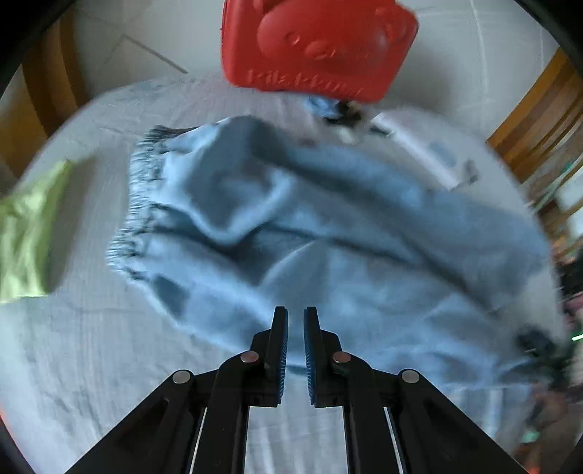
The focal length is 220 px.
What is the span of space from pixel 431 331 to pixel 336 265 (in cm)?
11.2

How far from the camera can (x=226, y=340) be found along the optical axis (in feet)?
0.540

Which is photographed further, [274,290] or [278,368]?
[274,290]

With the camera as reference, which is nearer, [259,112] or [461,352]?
[461,352]

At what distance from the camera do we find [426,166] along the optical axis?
32.5 centimetres

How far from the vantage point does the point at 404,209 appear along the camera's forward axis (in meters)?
0.253

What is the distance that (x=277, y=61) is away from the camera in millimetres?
242

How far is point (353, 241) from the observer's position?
0.636 feet

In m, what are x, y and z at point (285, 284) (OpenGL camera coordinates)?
(-0.008, -0.022, -0.167)

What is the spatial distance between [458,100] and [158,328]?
885mm

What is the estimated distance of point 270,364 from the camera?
0.072 metres

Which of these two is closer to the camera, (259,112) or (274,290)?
(274,290)

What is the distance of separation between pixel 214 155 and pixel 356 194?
0.528 ft

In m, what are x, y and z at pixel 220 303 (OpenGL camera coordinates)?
(-0.061, -0.038, -0.174)

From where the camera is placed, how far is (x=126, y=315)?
0.161 m

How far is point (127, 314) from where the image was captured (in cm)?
16.1

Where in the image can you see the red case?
(317, 47)

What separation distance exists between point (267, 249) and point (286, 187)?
0.180 ft
